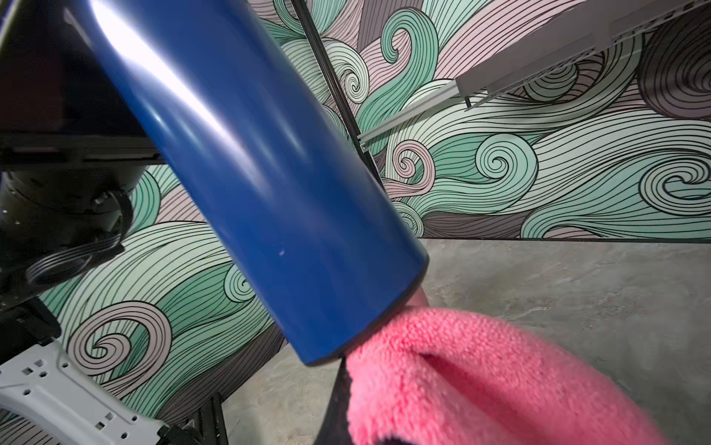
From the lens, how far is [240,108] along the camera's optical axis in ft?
0.281

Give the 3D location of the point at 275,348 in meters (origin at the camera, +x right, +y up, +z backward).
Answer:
(-0.260, -0.362, -0.754)

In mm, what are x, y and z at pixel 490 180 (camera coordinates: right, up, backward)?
(344, 99, -668)

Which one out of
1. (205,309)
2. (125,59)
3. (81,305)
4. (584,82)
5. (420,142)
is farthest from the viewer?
(420,142)

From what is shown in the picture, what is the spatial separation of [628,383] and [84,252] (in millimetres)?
562

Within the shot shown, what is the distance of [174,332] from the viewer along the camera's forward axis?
0.610 m

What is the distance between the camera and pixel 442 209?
825mm

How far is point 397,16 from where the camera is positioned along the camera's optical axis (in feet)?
2.043

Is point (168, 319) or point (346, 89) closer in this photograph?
point (168, 319)

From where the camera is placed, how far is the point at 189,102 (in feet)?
0.281

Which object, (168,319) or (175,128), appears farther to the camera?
(168,319)

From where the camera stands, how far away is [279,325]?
0.092 metres

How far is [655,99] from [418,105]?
431 millimetres

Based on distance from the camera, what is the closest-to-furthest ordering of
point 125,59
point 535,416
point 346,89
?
point 535,416
point 125,59
point 346,89

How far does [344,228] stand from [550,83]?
0.611 metres

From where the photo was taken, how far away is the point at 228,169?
8.5cm

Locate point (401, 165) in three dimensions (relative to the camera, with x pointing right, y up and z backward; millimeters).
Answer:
(139, 176, -865)

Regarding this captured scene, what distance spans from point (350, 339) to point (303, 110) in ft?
0.252

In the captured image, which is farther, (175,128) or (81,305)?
(81,305)

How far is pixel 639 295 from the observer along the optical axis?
0.380 meters

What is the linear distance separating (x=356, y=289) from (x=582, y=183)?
25.71 inches

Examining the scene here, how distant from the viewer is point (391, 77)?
0.713 metres

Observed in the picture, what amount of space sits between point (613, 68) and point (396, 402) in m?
0.622
